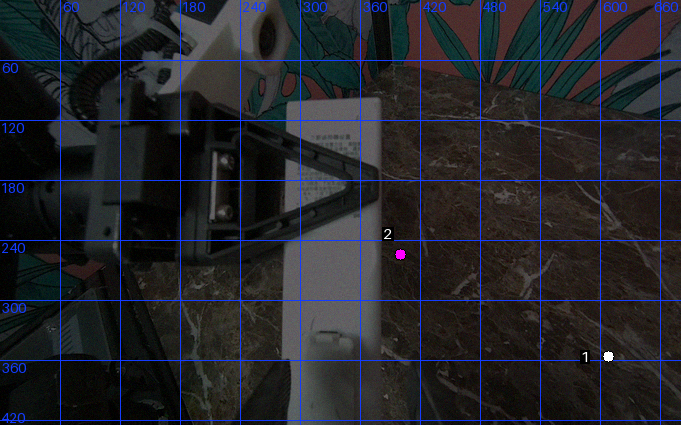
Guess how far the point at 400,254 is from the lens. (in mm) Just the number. 354
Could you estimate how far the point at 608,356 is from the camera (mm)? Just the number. 236
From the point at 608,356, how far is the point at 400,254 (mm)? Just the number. 222
